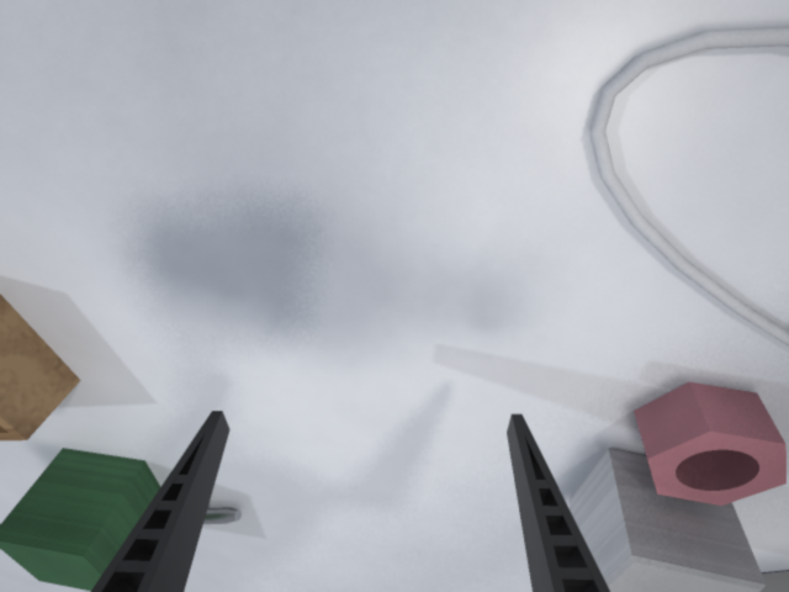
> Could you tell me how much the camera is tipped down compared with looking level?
50°
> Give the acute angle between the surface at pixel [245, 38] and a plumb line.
90°
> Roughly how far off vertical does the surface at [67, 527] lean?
0°
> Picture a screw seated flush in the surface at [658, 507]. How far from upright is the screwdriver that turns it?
90°
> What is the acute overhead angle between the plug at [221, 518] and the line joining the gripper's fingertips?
21°
